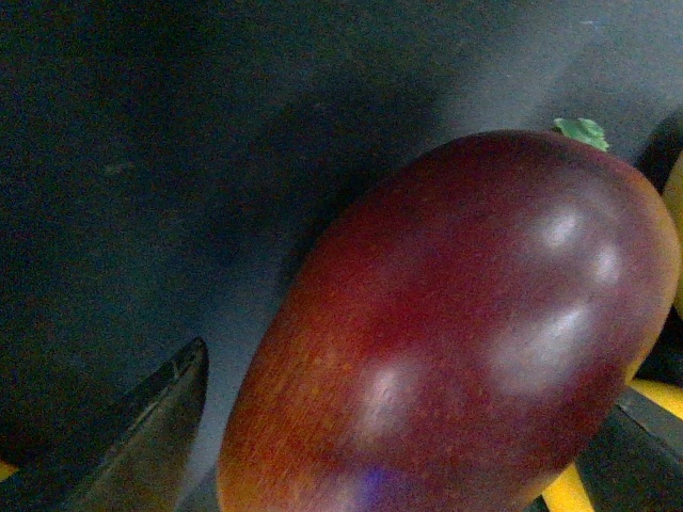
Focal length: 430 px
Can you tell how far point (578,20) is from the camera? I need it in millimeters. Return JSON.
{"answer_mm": 102}
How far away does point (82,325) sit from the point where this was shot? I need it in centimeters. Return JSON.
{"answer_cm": 12.5}
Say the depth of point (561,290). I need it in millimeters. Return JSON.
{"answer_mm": 64}
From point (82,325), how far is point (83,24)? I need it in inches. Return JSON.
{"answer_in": 3.2}
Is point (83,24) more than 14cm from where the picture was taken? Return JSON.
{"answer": false}
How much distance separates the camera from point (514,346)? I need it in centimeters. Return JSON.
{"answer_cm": 6.3}
